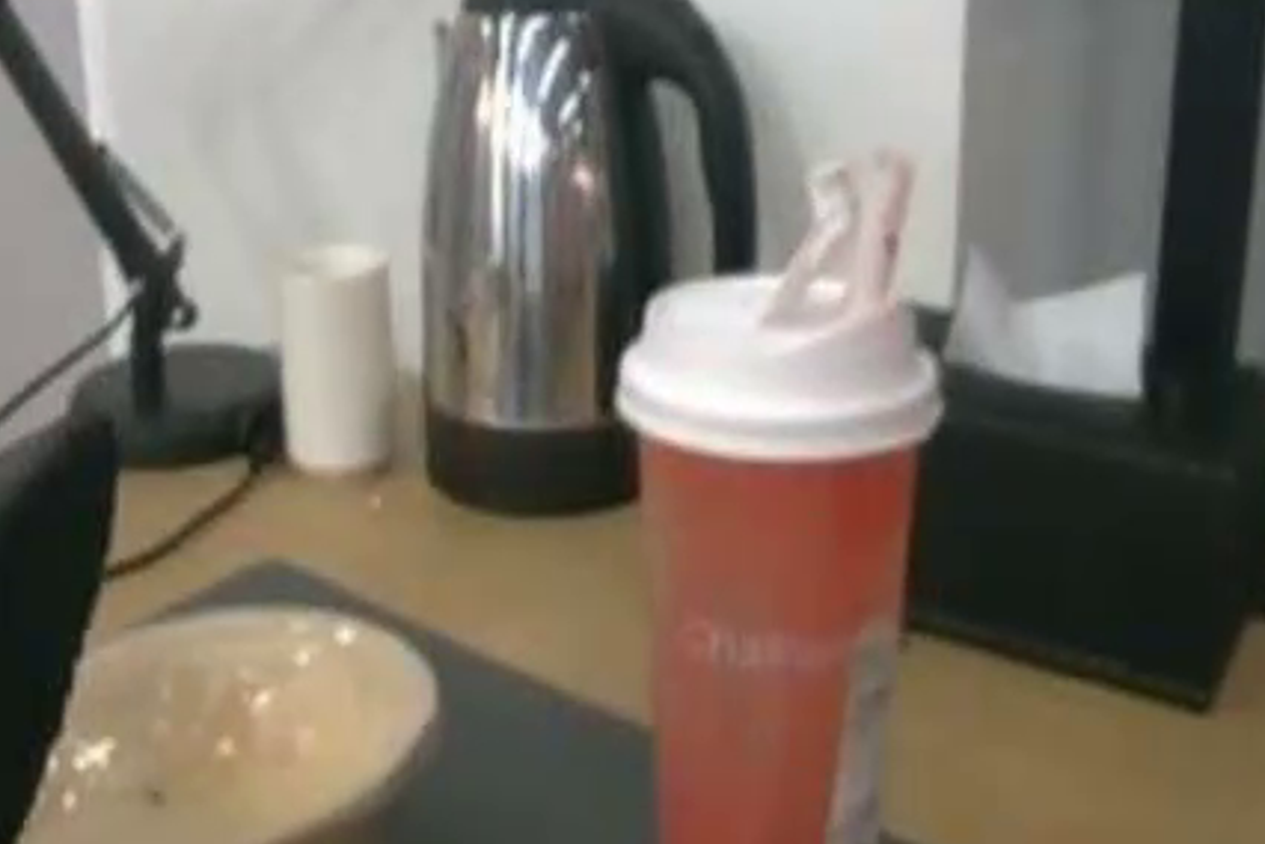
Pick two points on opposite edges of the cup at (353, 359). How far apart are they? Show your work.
Actual size ≈ 6.8 cm
Edge pixels: (280, 359), (393, 359)
Size in pixels = 393 − 280 = 113 px
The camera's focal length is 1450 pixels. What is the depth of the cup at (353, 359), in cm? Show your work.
Depth = focal length × actual size / size in pixels = 1450 × 6.8 / 113 = 87.3 cm
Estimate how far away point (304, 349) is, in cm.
86.8
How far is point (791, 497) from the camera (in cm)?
37.2
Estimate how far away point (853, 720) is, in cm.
39.9
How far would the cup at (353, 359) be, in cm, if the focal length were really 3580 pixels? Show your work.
Depth = focal length × actual size / size in pixels = 3580 × 6.8 / 113 = 215.4 cm
